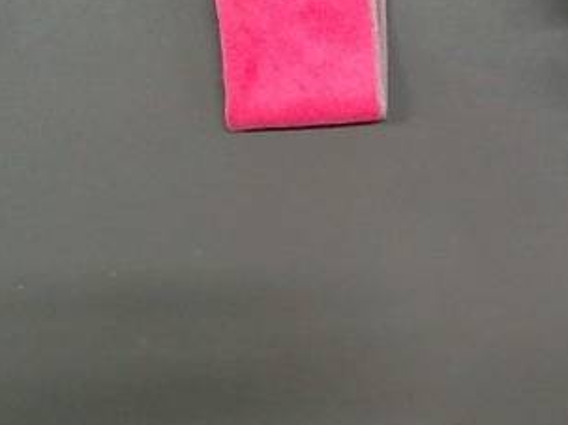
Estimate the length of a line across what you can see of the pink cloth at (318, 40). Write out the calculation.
Physical span ~ 12.0 cm
Endpoints: (222, 47), (384, 36)
Span in pixels = sqrt((384 - 222)**2 + (47 - 36)**2) = 162 px
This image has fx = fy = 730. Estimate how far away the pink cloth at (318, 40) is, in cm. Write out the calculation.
Depth = focal length * physical span / span in pixels = 730 * 12.0 / 162 = 54.1 cm
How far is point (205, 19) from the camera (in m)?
0.545
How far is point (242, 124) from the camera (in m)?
0.550
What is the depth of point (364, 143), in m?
0.566
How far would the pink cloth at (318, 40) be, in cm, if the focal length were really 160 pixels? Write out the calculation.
Depth = focal length * physical span / span in pixels = 160 * 12.0 / 162 = 11.9 cm
